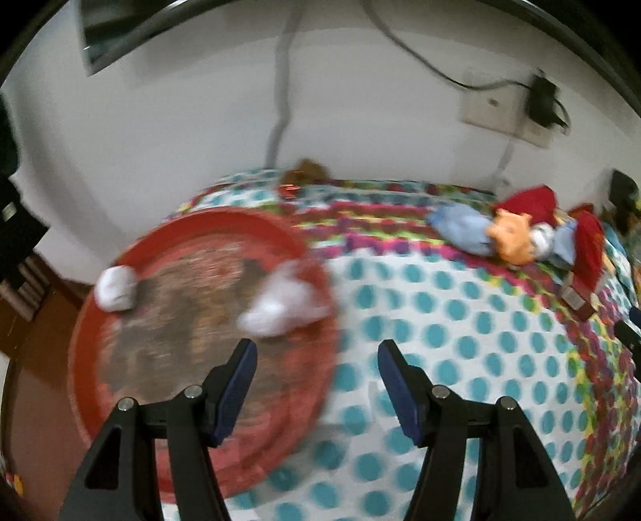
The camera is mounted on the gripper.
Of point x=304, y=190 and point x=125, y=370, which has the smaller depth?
Point x=125, y=370
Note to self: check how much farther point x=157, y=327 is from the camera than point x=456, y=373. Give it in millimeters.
Around 58 mm
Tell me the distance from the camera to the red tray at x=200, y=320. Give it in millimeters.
Around 236 mm
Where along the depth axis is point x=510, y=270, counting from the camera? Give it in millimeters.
Around 233 mm
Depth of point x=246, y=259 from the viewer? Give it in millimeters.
Around 282 mm
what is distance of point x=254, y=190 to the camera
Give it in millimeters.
Around 331 mm
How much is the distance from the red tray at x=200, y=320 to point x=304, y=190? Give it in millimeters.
Around 238 mm
